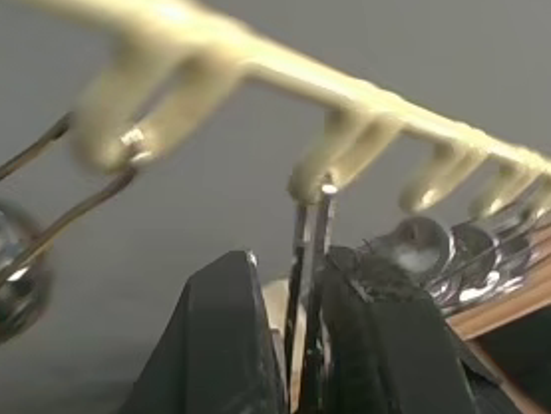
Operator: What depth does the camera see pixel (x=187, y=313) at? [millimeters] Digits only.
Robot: 79
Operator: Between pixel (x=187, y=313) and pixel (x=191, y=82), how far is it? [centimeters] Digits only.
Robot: 2.5
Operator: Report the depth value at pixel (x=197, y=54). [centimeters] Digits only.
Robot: 8.2
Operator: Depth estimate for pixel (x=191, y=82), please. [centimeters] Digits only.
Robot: 8.4
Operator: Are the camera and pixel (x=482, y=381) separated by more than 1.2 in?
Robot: yes
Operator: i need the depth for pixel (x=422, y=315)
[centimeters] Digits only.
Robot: 7.9
